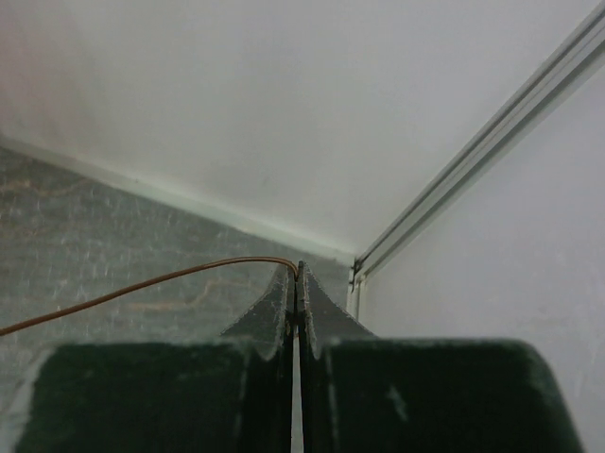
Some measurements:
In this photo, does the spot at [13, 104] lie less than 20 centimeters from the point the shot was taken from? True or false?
False
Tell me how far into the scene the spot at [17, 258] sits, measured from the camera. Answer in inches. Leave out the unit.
17.4
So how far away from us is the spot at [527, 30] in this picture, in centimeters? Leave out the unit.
33.9
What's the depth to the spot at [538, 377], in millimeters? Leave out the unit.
32
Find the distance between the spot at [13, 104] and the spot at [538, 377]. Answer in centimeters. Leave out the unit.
64.8
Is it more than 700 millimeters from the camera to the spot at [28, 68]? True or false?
False
